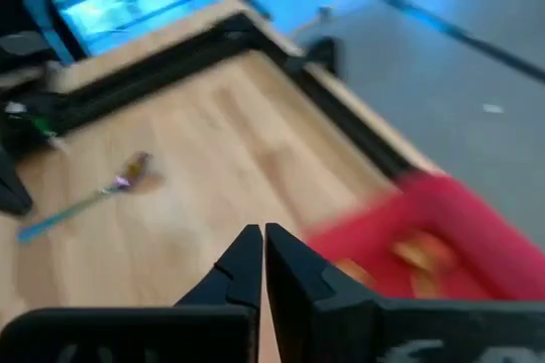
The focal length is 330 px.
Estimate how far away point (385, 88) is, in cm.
155.2
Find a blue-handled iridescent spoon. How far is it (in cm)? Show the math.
Position in the image: (134, 171)
Edge pixels: (23, 242), (148, 162)
Size in the image = sqrt((148 - 23)^2 + (242 - 162)^2) = 148 px
True size: about 16.3 cm
Distance = focal length * true size / size in the image = 330 * 16.3 / 148 = 36.3 cm
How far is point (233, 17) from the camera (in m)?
0.498
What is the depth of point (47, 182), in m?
0.409
